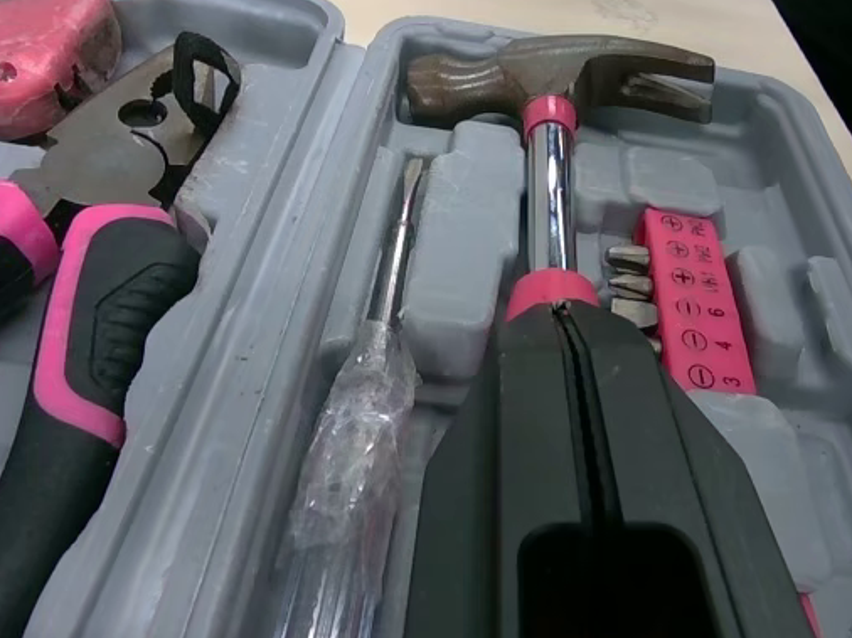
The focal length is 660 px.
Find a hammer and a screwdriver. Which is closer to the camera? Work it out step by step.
Hammer: at (541, 81), depth ≈ 16.3 cm
Screwdriver: at (344, 510), depth ≈ 9.5 cm
Depths: 9.5 < 16.3
Closer to the camera: screwdriver
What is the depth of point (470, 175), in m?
0.146
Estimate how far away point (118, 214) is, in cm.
11.5
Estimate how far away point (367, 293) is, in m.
0.121
